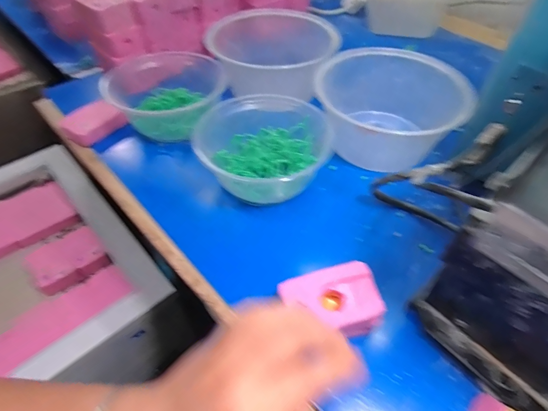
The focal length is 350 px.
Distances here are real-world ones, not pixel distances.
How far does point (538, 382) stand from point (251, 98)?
0.35 m

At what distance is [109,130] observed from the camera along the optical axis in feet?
1.41

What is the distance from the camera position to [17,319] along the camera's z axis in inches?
19.28

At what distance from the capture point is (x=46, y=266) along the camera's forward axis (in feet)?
1.69

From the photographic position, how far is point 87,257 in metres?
0.52

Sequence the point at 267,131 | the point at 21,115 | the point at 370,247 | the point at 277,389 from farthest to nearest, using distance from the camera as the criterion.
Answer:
the point at 21,115 > the point at 267,131 > the point at 370,247 > the point at 277,389

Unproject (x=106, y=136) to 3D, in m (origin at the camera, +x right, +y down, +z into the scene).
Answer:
(-0.200, -0.083, 0.431)

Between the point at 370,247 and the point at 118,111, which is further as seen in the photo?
the point at 118,111

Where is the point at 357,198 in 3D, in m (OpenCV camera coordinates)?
(0.090, -0.007, 0.365)

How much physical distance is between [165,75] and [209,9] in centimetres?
13.0

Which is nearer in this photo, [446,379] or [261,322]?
[261,322]

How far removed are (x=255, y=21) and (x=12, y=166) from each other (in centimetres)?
48.9

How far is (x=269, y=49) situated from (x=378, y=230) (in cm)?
33.4

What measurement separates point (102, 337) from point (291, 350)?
0.34m

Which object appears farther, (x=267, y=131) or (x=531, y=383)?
(x=267, y=131)

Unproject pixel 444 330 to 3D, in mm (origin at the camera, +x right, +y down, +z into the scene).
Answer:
(129, 94, 255)

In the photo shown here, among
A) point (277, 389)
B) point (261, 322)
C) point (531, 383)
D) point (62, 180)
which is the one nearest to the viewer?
point (277, 389)

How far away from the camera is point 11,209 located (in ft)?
1.97

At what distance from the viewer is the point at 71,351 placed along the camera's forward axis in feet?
1.38

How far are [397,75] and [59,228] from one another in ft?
1.83

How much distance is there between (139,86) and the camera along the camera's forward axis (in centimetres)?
46.4

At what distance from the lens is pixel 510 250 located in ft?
0.47

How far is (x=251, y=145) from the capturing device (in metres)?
0.39
